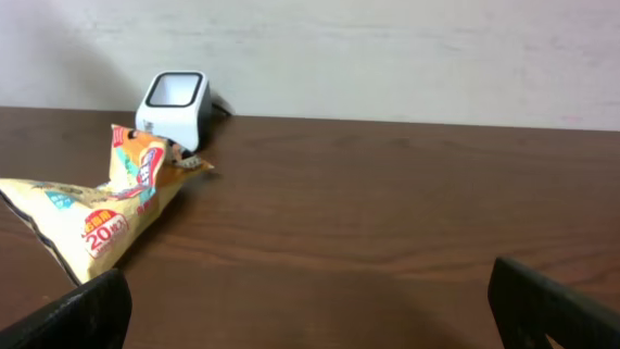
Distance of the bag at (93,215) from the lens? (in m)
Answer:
0.298m
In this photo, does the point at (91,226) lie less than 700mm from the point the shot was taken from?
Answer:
yes
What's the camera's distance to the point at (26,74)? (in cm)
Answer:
61.6cm
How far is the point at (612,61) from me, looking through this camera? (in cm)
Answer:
52.1cm
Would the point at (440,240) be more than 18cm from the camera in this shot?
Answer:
yes
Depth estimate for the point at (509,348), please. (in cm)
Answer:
8.8cm
